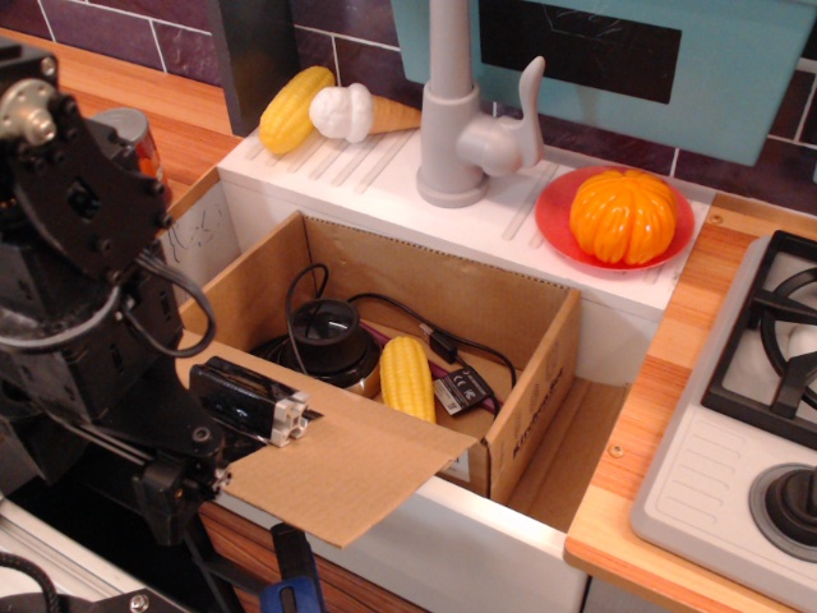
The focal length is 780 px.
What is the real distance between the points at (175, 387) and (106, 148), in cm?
8.2
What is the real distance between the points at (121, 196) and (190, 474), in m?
0.098
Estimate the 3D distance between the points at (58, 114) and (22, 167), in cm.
1.4
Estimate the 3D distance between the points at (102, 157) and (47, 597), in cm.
15.9
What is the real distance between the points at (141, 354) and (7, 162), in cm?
10.0
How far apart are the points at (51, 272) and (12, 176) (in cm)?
3.9
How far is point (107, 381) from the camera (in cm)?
23.5
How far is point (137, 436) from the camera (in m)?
0.237
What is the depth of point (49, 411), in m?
0.241
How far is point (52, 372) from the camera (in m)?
0.220
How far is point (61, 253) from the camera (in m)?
0.182
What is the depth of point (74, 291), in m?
0.204
